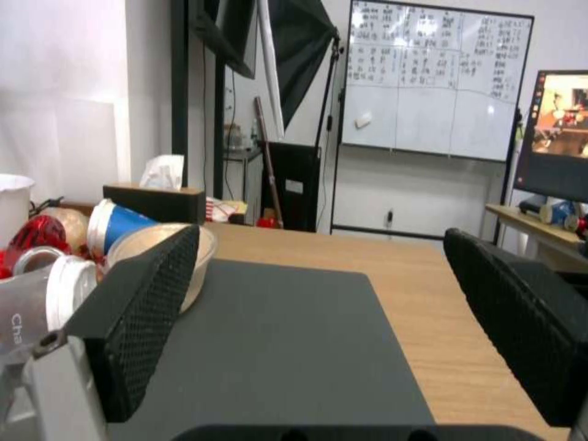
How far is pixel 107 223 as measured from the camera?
1.757 feet

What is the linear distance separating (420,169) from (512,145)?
74.9 centimetres

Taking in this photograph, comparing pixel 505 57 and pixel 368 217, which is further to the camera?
pixel 368 217

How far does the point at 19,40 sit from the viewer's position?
0.78 meters

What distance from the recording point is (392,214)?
3.05 m

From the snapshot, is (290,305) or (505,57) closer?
(290,305)

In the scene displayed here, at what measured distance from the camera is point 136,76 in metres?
0.83

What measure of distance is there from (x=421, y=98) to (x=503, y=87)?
0.67m

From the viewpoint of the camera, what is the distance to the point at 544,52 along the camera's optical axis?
8.120ft

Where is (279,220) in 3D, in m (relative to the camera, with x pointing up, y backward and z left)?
(0.015, -2.938, 0.156)

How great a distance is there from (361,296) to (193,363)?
30.8 cm

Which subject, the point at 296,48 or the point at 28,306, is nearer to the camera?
the point at 28,306

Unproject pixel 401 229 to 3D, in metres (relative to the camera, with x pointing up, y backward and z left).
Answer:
(-0.050, -3.073, -1.090)

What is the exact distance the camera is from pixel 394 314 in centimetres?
49.9

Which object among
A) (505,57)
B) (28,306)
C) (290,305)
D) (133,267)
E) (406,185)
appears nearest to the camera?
(133,267)

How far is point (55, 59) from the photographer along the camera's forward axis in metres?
0.79

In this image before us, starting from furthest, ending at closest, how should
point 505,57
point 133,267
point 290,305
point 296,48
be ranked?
point 505,57, point 296,48, point 290,305, point 133,267

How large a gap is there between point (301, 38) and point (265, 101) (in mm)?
1464

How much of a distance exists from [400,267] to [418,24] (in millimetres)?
2221

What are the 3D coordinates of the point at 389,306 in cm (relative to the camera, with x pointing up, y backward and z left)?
(-11.0, -52.3, -16.5)

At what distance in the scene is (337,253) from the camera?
0.73 metres

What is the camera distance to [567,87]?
1.07 metres

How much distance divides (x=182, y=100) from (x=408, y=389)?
0.87m
